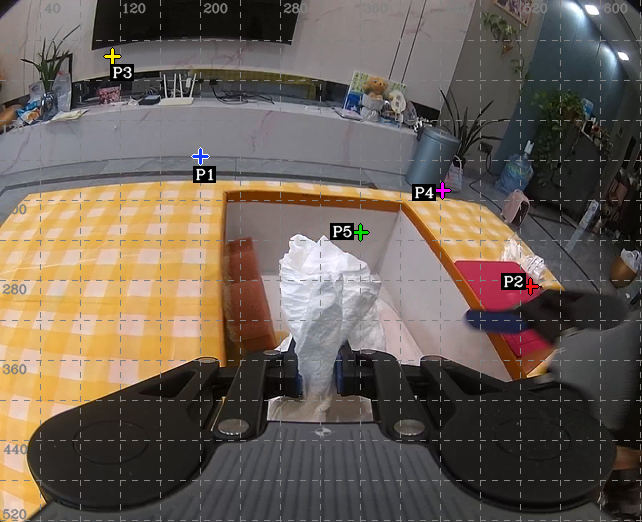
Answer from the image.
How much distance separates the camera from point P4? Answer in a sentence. Seen from the camera, point P4 lies at a depth of 1806 mm.
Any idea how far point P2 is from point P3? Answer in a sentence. The distance from point P2 to point P3 is 2105 mm.
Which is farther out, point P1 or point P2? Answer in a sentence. Between point P1 and point P2, the object deeper in the scene is point P1.
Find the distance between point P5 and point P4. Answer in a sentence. The direct distance between point P5 and point P4 works out to 1693 mm.
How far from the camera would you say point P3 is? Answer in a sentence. From the lens, point P3 is about 1095 mm away.
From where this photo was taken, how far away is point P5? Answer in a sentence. From the look of it, point P5 is 355 mm from the camera.
